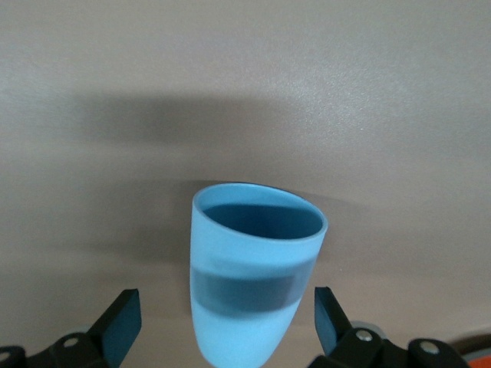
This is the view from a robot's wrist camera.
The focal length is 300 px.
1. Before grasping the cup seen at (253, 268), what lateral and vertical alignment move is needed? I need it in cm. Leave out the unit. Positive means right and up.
1.4, 2.1
